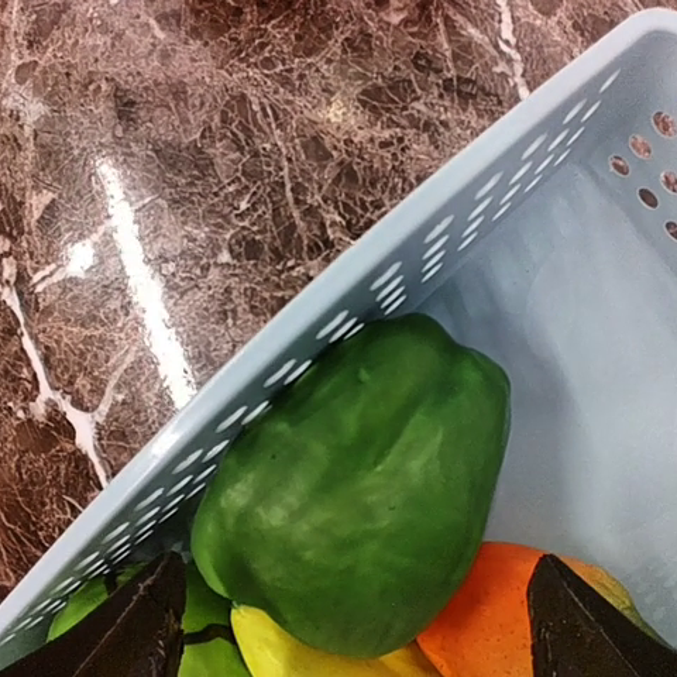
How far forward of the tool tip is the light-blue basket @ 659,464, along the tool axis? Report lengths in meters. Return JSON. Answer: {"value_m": 0.058}
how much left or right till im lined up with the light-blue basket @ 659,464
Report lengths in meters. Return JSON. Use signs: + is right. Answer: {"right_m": 0.115}
